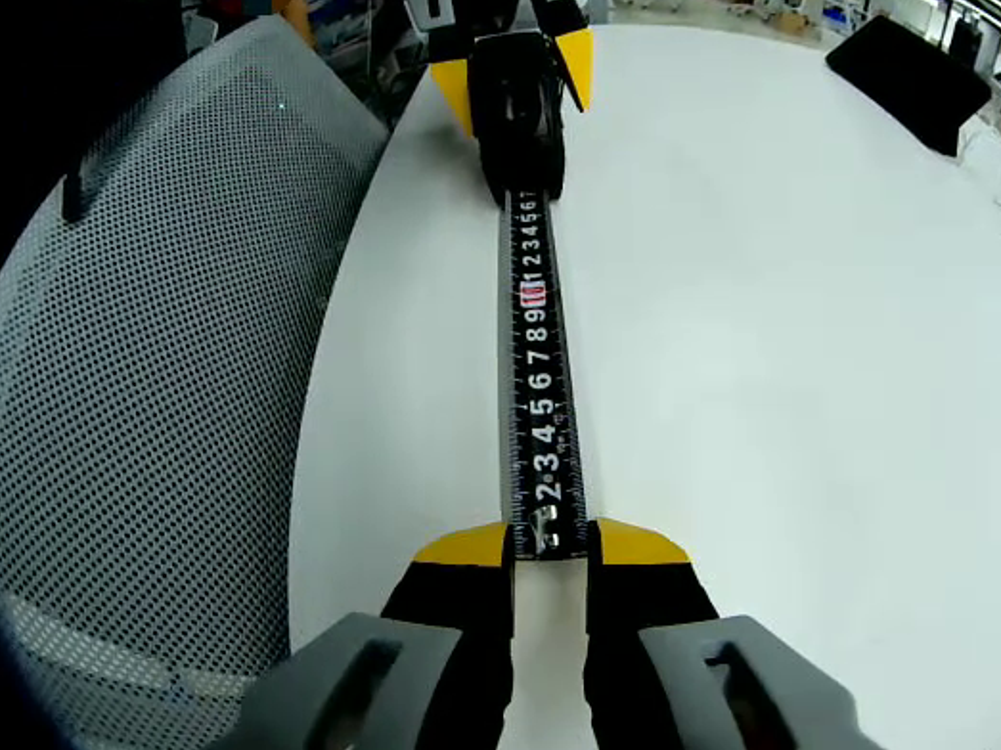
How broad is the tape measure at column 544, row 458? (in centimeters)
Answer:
~2.2 centimeters
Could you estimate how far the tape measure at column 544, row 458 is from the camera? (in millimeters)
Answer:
~125 millimeters
